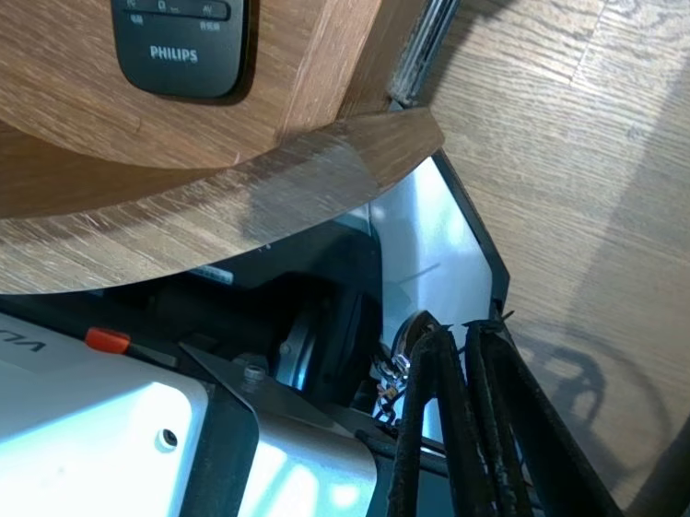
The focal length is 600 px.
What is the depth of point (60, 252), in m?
0.131
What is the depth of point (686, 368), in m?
0.763
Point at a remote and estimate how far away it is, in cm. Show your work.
Position in the image: (179, 35)
Edges: (116, 49), (245, 49)
Span in the image = 245 - 116 = 129 px
True span ≈ 4.5 cm
Distance = focal length · true span / span in the image = 600 · 4.5 / 129 = 20.9 cm
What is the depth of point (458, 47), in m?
0.686
